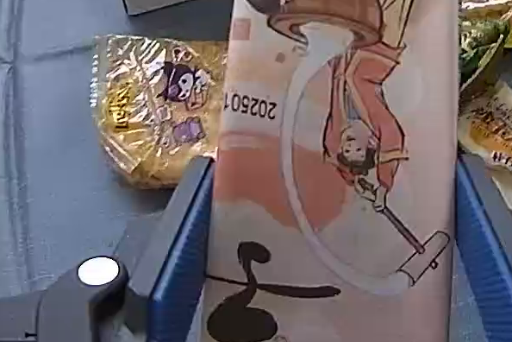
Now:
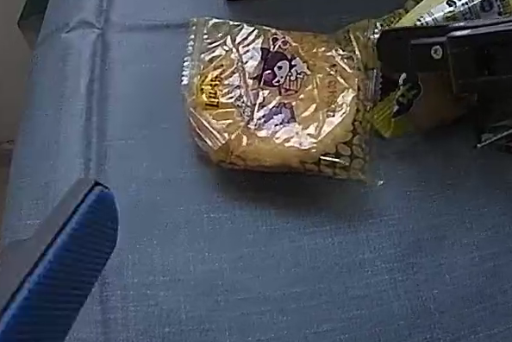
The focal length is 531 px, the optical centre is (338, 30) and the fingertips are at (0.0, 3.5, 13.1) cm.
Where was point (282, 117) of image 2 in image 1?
[191, 132]
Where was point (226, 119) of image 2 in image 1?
[137, 140]
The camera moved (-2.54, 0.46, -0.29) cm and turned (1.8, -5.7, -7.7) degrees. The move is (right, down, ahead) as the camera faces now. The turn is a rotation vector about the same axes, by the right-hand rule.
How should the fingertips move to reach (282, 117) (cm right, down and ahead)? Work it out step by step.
In image 1: (191, 132)
Lens distortion: too large to triangulate
Depth ≈ 23.5 cm
Right of the camera = (x − centre x) × depth / focal length = (282 − 338) × 23.5 / 531 = -2.5 cm
Down from the camera = (y − centre y) × depth / focal length = (117 − 30) × 23.5 / 531 = 3.9 cm
Offset = (right, down, depth) − fingertips = (-2.5, 3.9, 23.5) − (0.0, 3.5, 13.1) = (-2.5, 0.4, 10.4) cm
Is that point where the fingertips would close? no
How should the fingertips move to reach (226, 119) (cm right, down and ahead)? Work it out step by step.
In image 1: (137, 140)
Lens distortion: too large to triangulate
Depth ≈ 23.5 cm
Right of the camera ≈ -5.1 cm
Down from the camera ≈ 4.0 cm
Offset = (right, down, depth) − fingertips = (-5.1, 4.0, 23.5) − (0.0, 3.5, 13.1) = (-5.1, 0.5, 10.4) cm
Is that point where the fingertips would close? no
